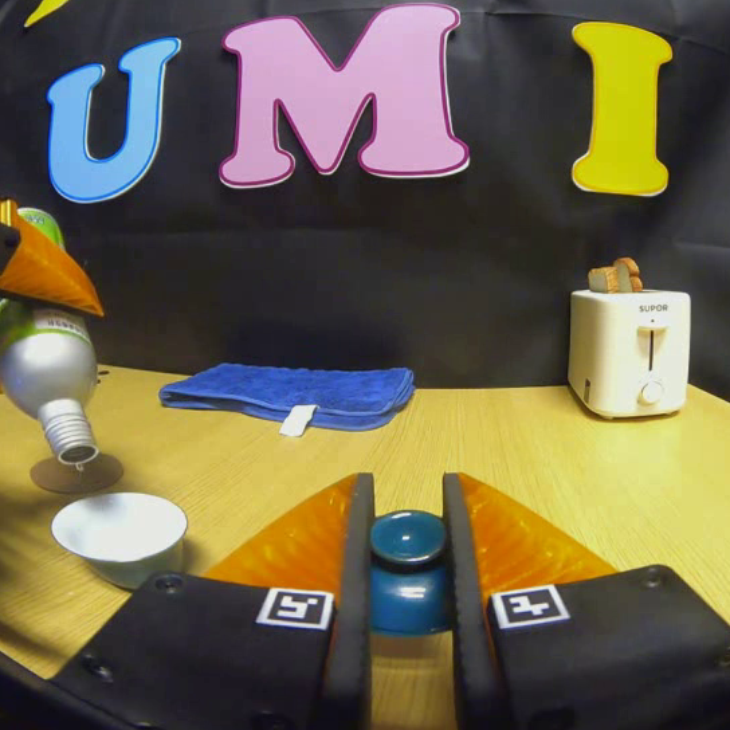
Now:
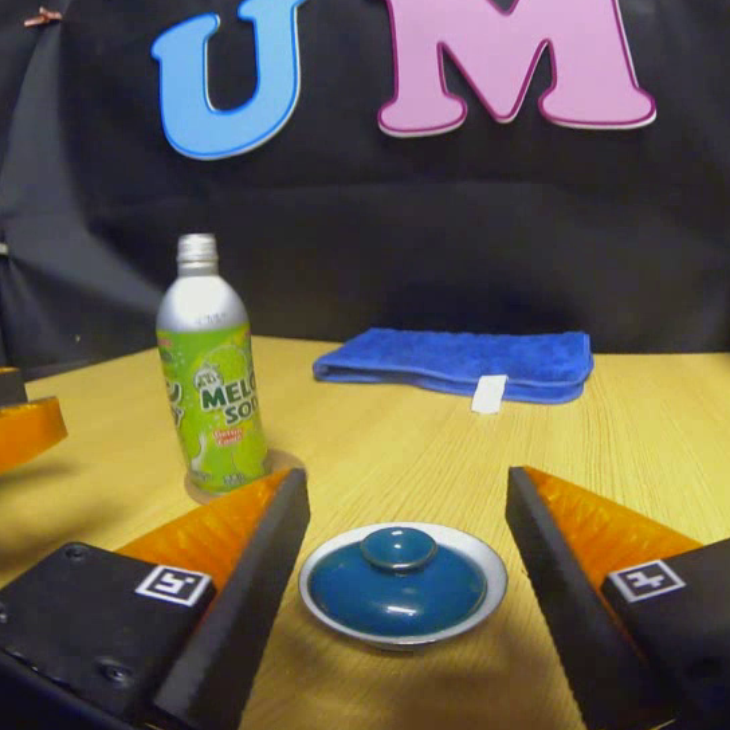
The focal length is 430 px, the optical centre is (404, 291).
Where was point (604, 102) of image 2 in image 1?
[419, 152]
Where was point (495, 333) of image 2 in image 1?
[328, 369]
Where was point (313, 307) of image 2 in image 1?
[169, 343]
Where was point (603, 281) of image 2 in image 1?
[423, 318]
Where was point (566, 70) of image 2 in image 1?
[386, 123]
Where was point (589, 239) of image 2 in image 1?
[407, 280]
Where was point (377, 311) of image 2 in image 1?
[226, 347]
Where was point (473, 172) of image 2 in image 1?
[301, 220]
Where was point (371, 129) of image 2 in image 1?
[214, 181]
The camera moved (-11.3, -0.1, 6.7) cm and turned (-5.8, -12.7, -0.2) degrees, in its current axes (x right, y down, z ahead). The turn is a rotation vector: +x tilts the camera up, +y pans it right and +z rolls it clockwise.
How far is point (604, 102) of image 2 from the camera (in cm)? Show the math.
Match in image 1: (419, 152)
Lens distortion: too large to triangulate
Estimated depth: about 47.5 cm
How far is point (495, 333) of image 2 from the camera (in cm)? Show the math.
Match in image 1: (328, 369)
Lens distortion: too large to triangulate
Estimated depth: about 66.1 cm
